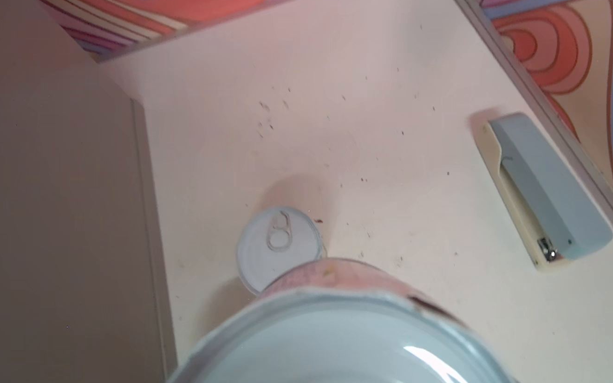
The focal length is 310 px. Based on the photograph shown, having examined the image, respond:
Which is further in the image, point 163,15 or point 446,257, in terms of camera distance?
point 163,15

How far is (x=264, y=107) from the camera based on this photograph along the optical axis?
0.400m

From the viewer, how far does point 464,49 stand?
1.286ft

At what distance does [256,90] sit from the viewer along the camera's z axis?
1.353ft

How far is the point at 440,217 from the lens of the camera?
1.063 ft

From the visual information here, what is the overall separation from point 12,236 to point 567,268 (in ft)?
1.449

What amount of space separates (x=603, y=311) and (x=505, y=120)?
0.194 m

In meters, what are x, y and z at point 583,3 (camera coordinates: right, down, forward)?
(0.308, -0.196, 0.314)

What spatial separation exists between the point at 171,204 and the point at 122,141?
8.0 centimetres

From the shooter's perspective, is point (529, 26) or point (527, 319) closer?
point (527, 319)

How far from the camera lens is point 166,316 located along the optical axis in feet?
1.064

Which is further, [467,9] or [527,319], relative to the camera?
[467,9]

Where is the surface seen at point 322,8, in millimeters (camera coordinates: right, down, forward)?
(25, -252, 449)

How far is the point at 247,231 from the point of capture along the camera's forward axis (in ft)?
0.933

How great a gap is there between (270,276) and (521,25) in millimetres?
459

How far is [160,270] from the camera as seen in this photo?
340 mm

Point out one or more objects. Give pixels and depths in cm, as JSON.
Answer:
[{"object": "stapler", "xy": [543, 189], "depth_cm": 26.1}, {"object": "pink-labelled can", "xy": [341, 377], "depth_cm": 6.5}]

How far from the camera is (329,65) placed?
1.351ft
